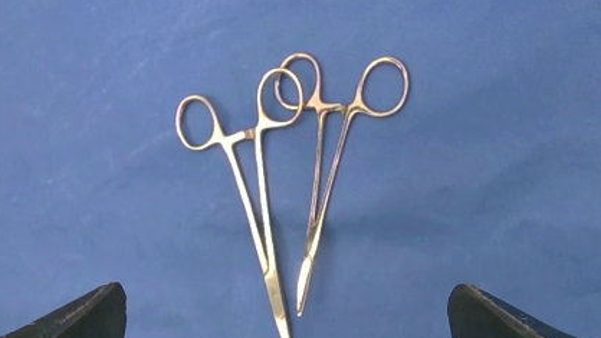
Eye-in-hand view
Operator: how far in front of the tool tip is the cloth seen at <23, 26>, along the approach
(A) 147 mm
(B) 217 mm
Robot: (B) 217 mm
Operator: I need to center on the cloth. Shift left or right?
(A) right
(B) left
Robot: (B) left
Operator: Advance the TCP 300 mm along its approach direction: would it remain short of the scissors seen at <227, 141>?
(A) No
(B) Yes
Robot: (A) No
Operator: In order to align with the scissors seen at <227, 141>, should the arm translate left or right?
(A) right
(B) left
Robot: (B) left
